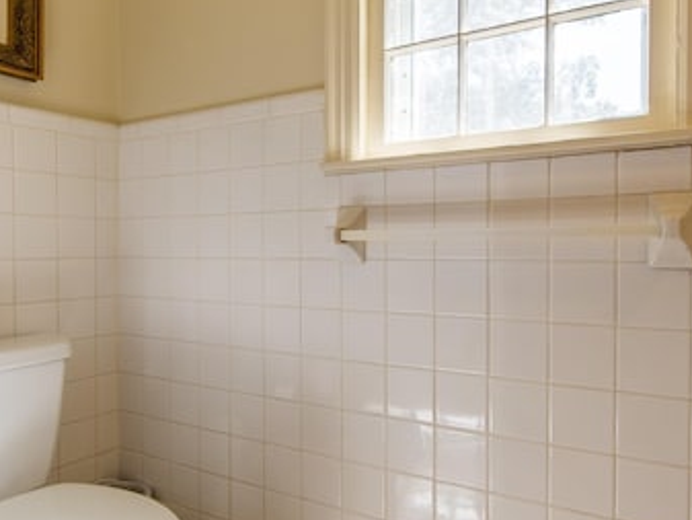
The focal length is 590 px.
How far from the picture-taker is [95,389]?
1753mm

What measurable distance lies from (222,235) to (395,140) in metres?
0.53

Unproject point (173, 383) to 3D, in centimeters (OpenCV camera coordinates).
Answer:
(-49, 35, 169)

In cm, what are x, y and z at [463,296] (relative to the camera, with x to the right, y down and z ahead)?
(25, 8, 123)

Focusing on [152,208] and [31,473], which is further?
[152,208]

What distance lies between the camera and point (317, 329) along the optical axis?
143cm

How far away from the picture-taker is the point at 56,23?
1685mm

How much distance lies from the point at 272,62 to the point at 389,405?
0.89m

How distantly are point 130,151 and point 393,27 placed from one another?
2.95 ft

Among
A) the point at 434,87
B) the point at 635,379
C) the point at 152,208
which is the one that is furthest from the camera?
the point at 152,208

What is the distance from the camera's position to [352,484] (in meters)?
1.38

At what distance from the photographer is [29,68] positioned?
62.9 inches

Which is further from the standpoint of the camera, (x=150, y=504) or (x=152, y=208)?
(x=152, y=208)

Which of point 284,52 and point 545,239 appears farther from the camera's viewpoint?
point 284,52

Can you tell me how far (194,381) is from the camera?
1645 millimetres

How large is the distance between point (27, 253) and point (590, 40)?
1.47 metres

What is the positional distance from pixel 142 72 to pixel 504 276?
4.08ft

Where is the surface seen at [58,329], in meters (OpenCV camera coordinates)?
(-0.80, 0.19, 1.67)

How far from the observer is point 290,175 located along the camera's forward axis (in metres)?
1.46

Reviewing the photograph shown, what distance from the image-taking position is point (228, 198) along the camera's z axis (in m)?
1.58

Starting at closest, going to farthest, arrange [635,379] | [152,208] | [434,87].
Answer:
[635,379], [434,87], [152,208]

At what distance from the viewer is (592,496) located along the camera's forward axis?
1.10 metres

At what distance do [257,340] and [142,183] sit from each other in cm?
62
